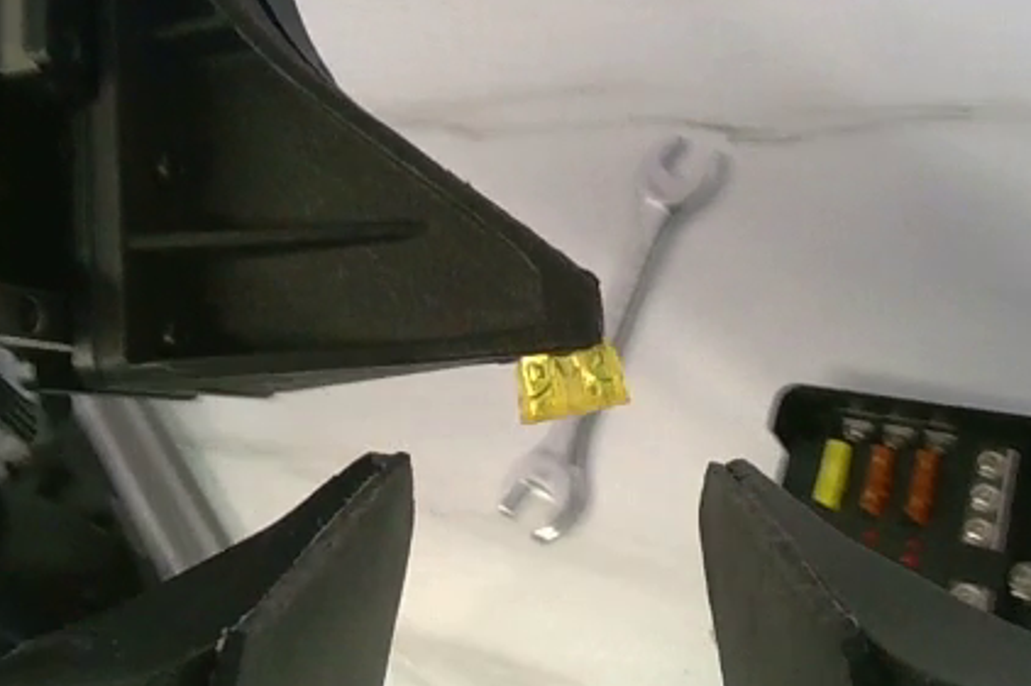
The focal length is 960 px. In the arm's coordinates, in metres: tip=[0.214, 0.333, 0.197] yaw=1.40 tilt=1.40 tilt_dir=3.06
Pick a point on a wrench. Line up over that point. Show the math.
Wrench: pixel (677, 184)
Where the gripper would land: (823, 678)
Gap right in the image ≈ -0.032 m
Gap up in the image ≈ 0.194 m
Image right, in the arm's axes = (cos(yaw), sin(yaw)) = (cos(1.40), sin(1.40)) = (0.170, 0.985)
Image up, in the arm's axes = (-sin(yaw), cos(yaw)) = (-0.985, 0.170)
Move = gap right × image right + gap up × image up = -0.032 × (0.170, 0.985) + 0.194 × (-0.985, 0.170) = (-0.197, 0.001) m
Target = tip + move = (0.214, 0.333) + (-0.197, 0.001) = (0.017, 0.334) m
Distance to move = √((-0.197)² + 0.001²) = 0.197 m
Lined up before moving (within 0.02 m)? 0.197 ≥ 0.02, so no
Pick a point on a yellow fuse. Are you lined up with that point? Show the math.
Yellow fuse: pixel (580, 382)
Where the gripper would land: (823, 678)
Gap right in the image ≈ 0.003 m
Gap up in the image ≈ 0.021 m
Image right, in the arm's axes = (cos(yaw), sin(yaw)) = (cos(1.40), sin(1.40)) = (0.170, 0.985)
Image up, in the arm's axes = (-sin(yaw), cos(yaw)) = (-0.985, 0.170)
Move = gap right × image right + gap up × image up = 0.003 × (0.170, 0.985) + 0.021 × (-0.985, 0.170) = (-0.020, 0.007) m
Target = tip + move = (0.214, 0.333) + (-0.020, 0.007) = (0.194, 0.340) m
Distance to move = √((-0.020)² + 0.007²) = 0.021 m
Lined up (within 0.02 m)? 0.021 ≥ 0.02, so no
